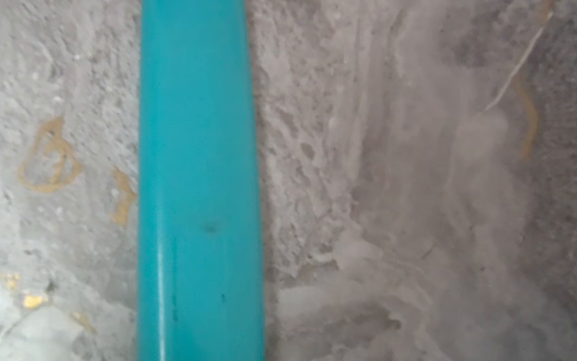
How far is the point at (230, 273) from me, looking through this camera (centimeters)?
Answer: 8.5
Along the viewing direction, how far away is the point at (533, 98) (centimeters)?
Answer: 12.6
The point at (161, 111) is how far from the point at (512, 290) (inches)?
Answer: 4.0
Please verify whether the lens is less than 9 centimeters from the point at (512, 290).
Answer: No
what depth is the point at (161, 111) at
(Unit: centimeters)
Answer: 8.5
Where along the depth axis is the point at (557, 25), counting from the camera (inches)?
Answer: 5.1
